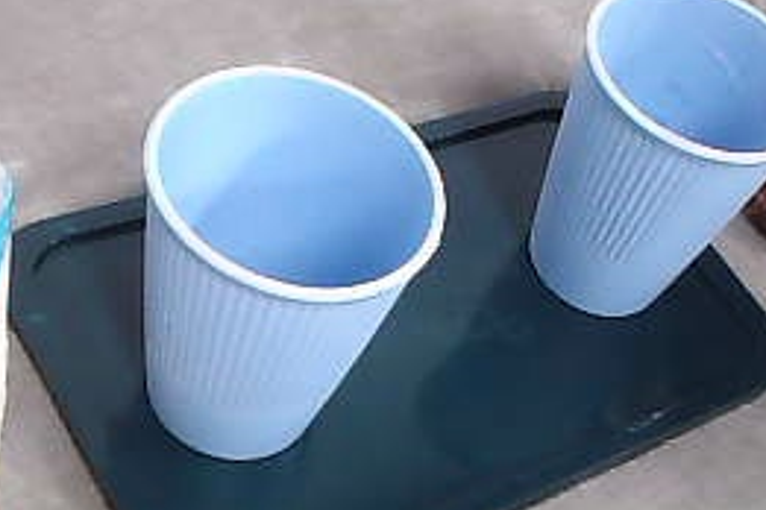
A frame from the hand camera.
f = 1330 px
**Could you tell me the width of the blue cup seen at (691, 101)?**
Around 7.3 centimetres.

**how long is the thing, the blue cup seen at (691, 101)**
Around 12.0 centimetres.

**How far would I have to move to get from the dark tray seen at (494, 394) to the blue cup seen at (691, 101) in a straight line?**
Around 13.3 centimetres.

